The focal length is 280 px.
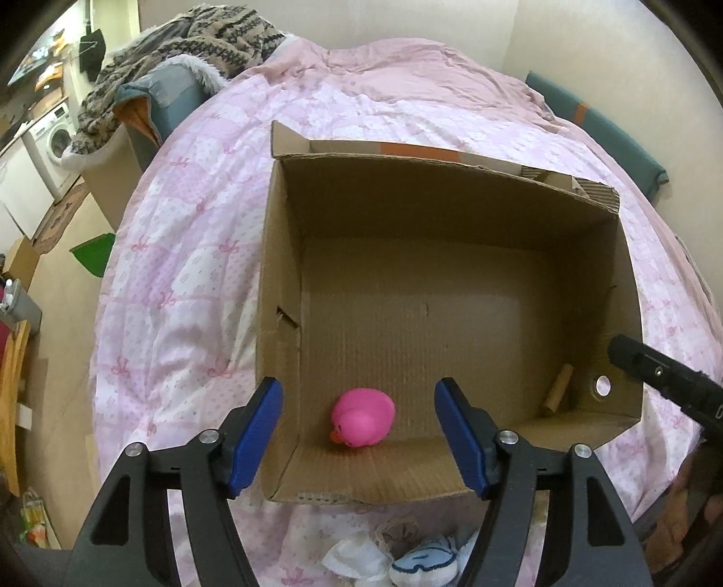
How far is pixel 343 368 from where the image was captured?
0.216 m

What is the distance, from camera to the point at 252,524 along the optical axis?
0.497 feet

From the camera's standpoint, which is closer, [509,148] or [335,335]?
[335,335]

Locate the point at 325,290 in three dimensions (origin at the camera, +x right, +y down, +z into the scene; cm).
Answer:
(-2.7, -1.4, 23.0)

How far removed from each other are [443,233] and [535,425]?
0.633ft

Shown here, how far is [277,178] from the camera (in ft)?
0.455

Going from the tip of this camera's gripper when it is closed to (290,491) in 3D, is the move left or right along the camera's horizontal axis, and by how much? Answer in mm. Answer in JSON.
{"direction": "left", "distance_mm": 33}

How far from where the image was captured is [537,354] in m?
0.229

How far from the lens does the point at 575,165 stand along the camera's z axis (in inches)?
21.59

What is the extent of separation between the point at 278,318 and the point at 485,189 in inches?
6.17

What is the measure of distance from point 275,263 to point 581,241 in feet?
0.911

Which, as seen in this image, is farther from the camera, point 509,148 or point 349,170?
point 509,148

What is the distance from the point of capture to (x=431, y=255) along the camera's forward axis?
242mm

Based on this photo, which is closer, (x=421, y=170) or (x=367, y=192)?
(x=421, y=170)

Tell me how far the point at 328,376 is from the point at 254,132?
414 mm

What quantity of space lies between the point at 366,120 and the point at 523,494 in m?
0.644

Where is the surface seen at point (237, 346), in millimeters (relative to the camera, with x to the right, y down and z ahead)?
(-108, 35, 232)

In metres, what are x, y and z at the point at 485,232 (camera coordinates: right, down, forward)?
(0.113, -0.066, 0.224)

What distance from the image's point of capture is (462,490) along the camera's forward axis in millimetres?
111

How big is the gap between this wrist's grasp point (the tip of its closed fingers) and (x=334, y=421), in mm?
68

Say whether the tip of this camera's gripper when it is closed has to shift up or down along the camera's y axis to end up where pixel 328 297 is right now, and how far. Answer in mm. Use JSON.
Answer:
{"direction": "up", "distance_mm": 43}

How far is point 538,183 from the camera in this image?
148 millimetres

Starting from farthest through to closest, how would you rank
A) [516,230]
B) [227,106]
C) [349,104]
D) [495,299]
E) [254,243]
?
[349,104] → [227,106] → [254,243] → [495,299] → [516,230]

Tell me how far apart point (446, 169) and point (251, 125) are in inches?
16.23

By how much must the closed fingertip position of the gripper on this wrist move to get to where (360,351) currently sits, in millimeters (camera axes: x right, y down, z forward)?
(2, 1, 90)

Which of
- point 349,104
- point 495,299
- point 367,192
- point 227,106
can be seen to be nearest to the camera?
point 367,192

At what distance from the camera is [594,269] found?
0.638 ft
